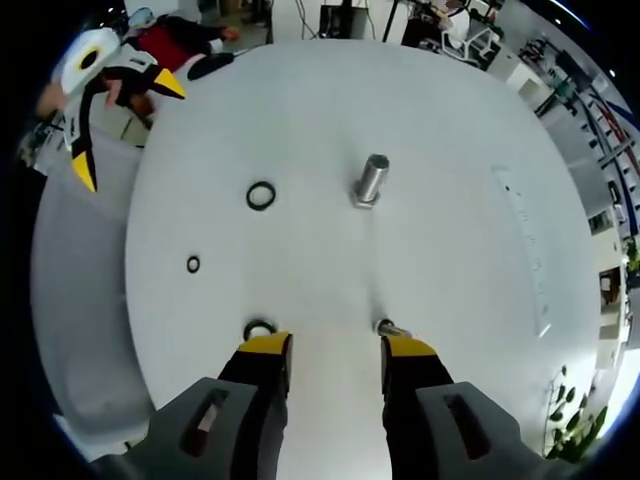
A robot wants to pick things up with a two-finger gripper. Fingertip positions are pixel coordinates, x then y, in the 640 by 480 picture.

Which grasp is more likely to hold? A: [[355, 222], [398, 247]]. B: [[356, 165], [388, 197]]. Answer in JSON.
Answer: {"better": "B", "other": "misses"}

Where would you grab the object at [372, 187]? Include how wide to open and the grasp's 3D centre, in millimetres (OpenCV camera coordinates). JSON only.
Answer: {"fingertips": [[349, 174], [390, 194]], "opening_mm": 42, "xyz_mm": [39, -55, 185]}

